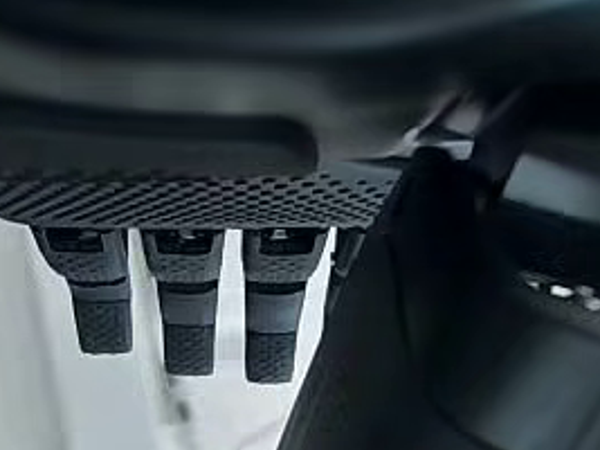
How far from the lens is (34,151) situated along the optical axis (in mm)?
61

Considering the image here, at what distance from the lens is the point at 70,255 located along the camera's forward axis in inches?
5.11

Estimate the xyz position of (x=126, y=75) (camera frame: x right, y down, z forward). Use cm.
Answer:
(-1.3, -1.1, 5.4)

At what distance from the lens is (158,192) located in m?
0.088

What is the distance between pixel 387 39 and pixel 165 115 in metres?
0.018

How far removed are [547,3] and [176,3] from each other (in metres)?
0.025

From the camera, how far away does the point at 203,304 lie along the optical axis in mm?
167

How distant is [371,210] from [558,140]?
0.106 ft

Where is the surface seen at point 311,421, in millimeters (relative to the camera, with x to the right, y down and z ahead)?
(1, 21, 70)

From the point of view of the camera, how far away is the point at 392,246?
6.4 centimetres

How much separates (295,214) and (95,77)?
0.140ft

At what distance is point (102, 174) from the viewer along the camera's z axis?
6.6 cm

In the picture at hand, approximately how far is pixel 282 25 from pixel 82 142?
20 mm

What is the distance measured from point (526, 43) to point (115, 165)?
3.5cm

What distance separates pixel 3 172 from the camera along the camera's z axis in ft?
0.215

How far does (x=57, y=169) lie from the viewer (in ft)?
0.209

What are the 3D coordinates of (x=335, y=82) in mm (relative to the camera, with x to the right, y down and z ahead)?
(3, -11, 56)

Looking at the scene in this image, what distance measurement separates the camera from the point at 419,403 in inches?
2.38
